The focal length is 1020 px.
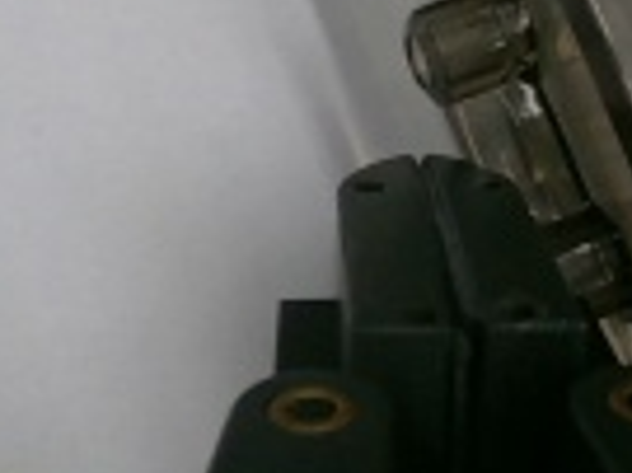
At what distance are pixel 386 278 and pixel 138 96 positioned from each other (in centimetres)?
5.2

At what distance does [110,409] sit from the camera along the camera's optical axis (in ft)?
0.37

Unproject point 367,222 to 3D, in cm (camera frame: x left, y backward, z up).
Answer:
(-0.4, -8.5, 0.1)

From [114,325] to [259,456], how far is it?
57 millimetres

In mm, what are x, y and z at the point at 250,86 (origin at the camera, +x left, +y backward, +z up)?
(8, -119, 18)

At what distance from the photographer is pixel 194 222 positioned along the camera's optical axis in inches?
4.60

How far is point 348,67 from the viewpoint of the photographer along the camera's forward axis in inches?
4.75

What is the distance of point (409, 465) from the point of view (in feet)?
0.24

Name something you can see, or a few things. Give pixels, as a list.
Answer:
- small clear knob (470, 44)

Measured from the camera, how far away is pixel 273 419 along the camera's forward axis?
2.55 inches

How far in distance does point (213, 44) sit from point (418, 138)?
27mm

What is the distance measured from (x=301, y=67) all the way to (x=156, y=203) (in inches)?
0.92

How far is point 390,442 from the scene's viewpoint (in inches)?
2.47

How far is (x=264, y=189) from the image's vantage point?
0.12 m

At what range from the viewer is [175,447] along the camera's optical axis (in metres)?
0.11
